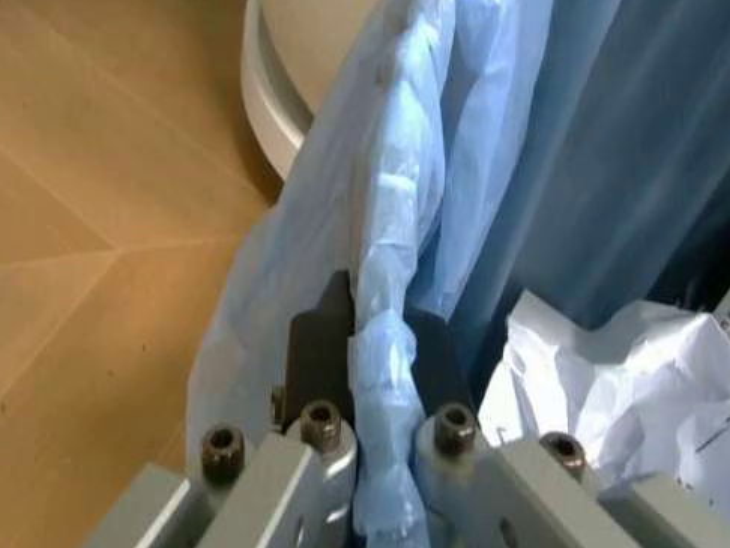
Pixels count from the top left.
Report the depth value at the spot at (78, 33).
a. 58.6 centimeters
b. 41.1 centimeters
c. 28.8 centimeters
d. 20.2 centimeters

a

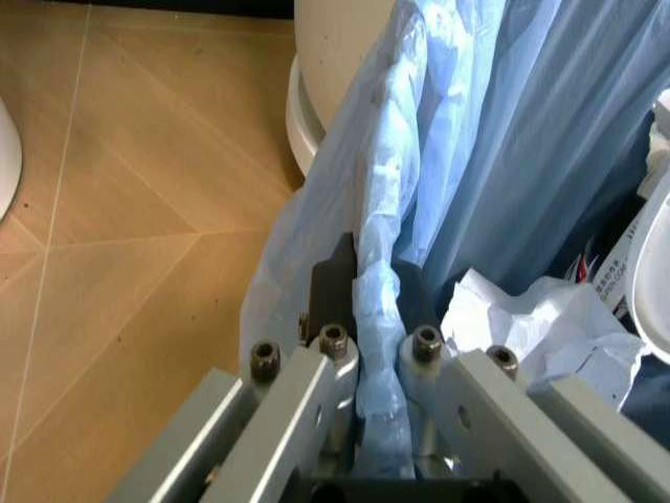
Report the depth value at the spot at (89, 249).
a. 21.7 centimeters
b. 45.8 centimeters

b

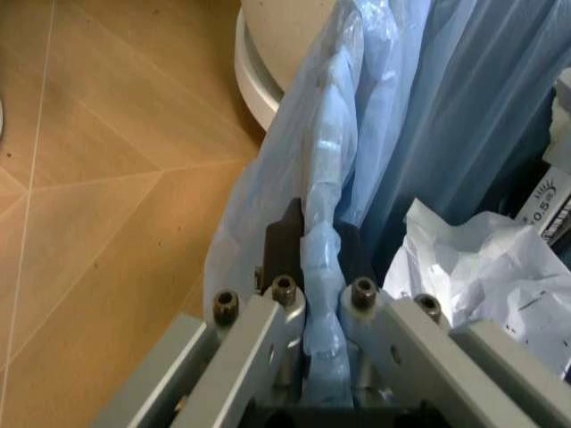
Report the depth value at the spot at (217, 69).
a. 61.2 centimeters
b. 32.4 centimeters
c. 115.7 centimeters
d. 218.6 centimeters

a

